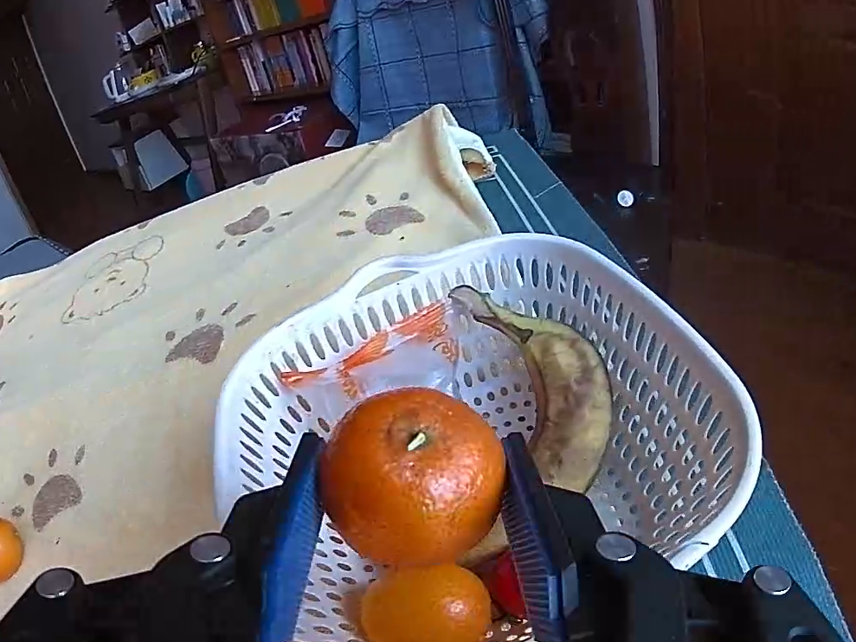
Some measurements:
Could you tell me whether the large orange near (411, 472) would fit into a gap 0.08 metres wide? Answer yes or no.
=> Yes
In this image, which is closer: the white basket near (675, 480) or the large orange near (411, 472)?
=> The large orange
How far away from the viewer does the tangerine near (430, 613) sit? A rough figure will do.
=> 6 inches
